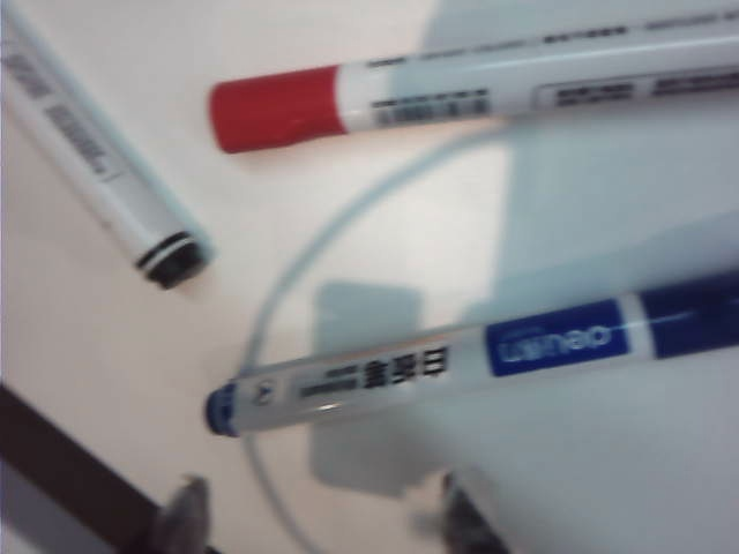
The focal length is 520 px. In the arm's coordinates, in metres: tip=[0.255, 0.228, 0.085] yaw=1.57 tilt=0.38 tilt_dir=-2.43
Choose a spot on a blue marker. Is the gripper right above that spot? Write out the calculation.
Blue marker: pixel (462, 369)
Where the gripper would land: (378, 392)
Error right in the image ≈ 0.020 m
Error up in the image ≈ 0.009 m
Image right, in the arm's axes = (cos(yaw), sin(yaw)) = (cos(1.57), sin(1.57)) = (0.001, 1.000)
Image up, in the arm's axes = (-sin(yaw), cos(yaw)) = (-1.000, 0.001)
Move = error right × image right + error up × image up = 0.020 × (0.001, 1.000) + 0.009 × (-1.000, 0.001) = (-0.009, 0.020) m
Target = tip + move = (0.255, 0.228) + (-0.009, 0.020) = (0.246, 0.248) m
Distance to move = √((-0.009)² + 0.020²) = 0.022 m
Lined up (within 0.02 m)? 0.022 ≥ 0.02, so no
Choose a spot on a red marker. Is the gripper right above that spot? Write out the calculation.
Red marker: pixel (462, 97)
Where the gripper would land: (378, 392)
Error right in the image ≈ 0.017 m
Error up in the image ≈ 0.068 m
Image right, in the arm's axes = (cos(yaw), sin(yaw)) = (cos(1.57), sin(1.57)) = (0.001, 1.000)
Image up, in the arm's axes = (-sin(yaw), cos(yaw)) = (-1.000, 0.001)
Move = error right × image right + error up × image up = 0.017 × (0.001, 1.000) + 0.068 × (-1.000, 0.001) = (-0.068, 0.017) m
Target = tip + move = (0.255, 0.228) + (-0.068, 0.017) = (0.187, 0.245) m
Distance to move = √((-0.068)² + 0.017²) = 0.070 m
Lined up (within 0.02 m)? 0.070 ≥ 0.02, so no
